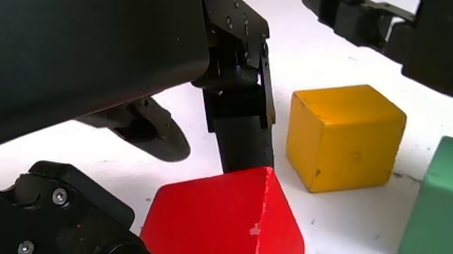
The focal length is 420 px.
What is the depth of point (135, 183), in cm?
24.6
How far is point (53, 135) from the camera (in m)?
0.29
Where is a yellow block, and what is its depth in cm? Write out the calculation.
Position in the image: (346, 130)
Endpoints: (287, 143), (402, 133)
Apparent size = √((402 − 287)² + (143 − 133)²) = 115 px
Physical size ≈ 6.4 cm
Distance from the camera = focal length × physical size ÷ apparent size = 420 × 6.4 ÷ 115 = 23.4 cm
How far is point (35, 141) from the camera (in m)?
0.29
